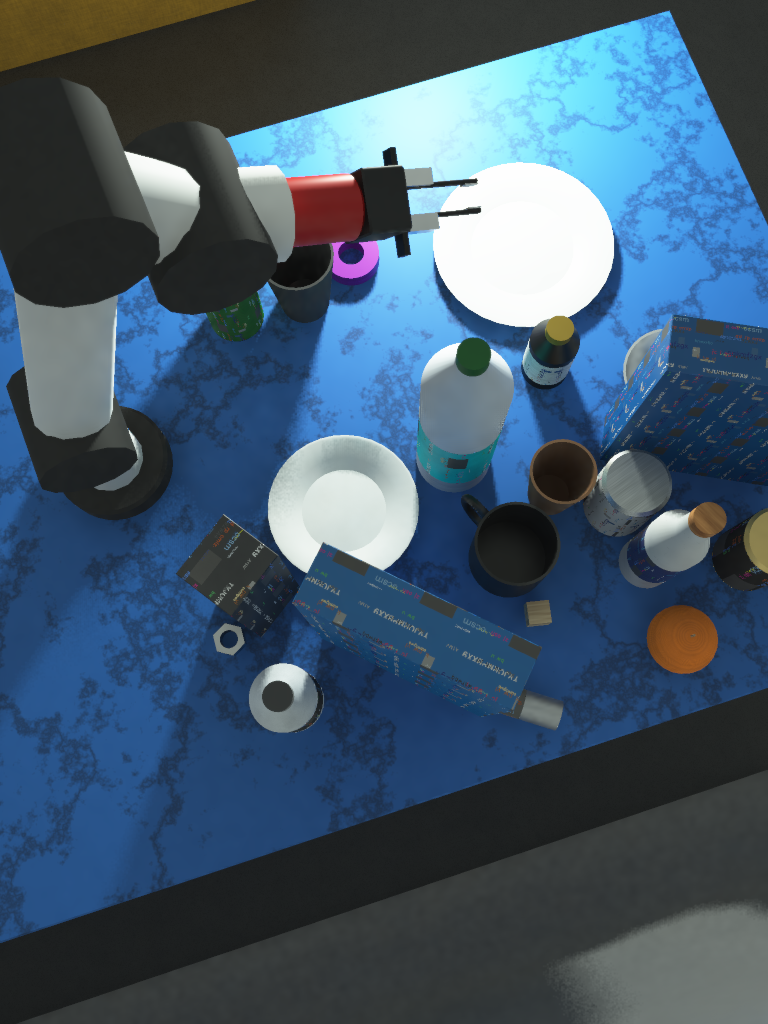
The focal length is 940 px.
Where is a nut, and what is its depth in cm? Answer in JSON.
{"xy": [221, 634], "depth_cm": 105.1}
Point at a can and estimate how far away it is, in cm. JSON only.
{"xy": [628, 493], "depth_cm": 98.4}
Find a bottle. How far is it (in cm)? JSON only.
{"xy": [670, 544], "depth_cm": 91.7}
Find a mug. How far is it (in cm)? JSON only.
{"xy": [511, 546], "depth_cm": 108.1}
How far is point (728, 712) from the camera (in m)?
1.794
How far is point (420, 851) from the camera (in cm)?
174.5
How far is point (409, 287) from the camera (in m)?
1.161
